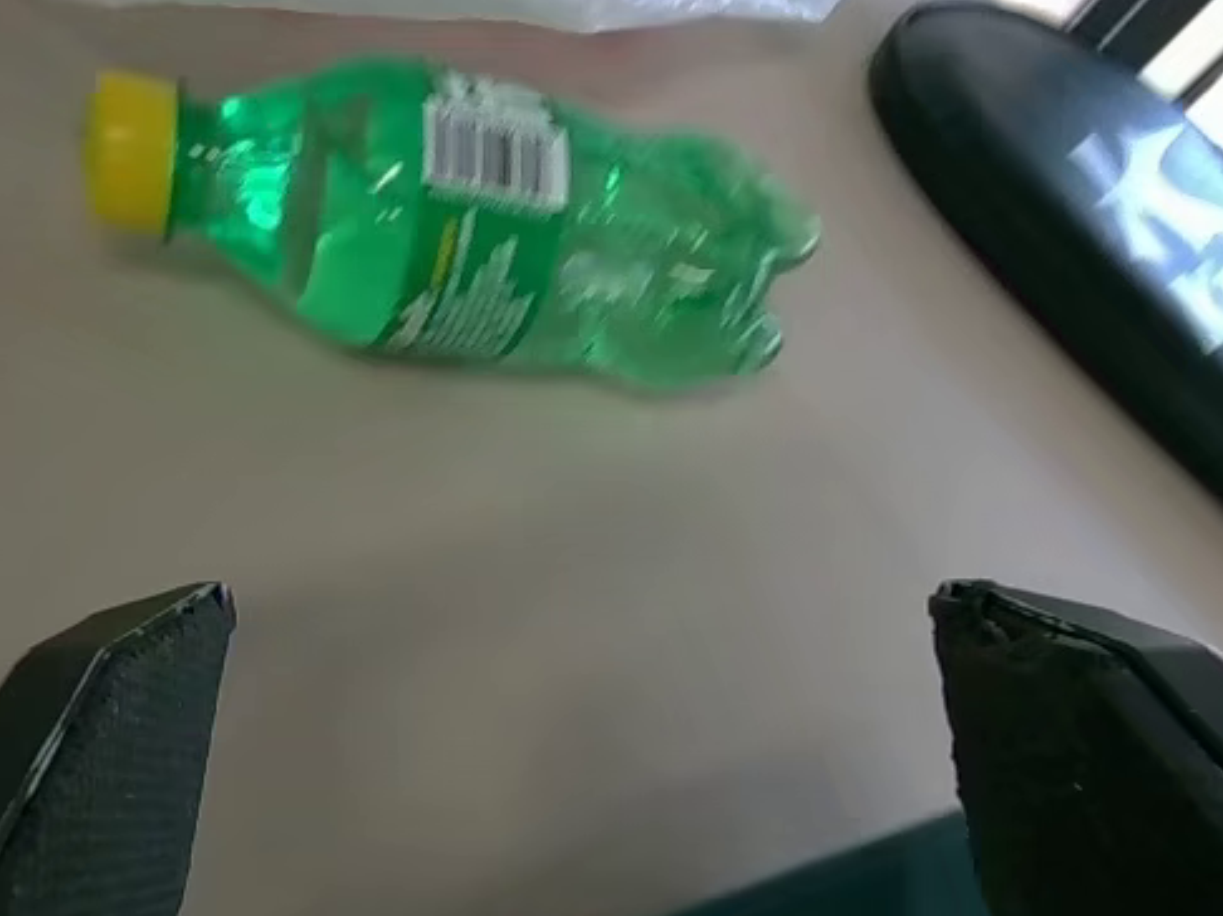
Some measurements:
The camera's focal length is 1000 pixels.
**Does the green bottle have a width larger than 0.96 in?
[A] No [B] Yes**
[B] Yes

**How long is the green bottle? Answer in inches. Round it.**
6 in

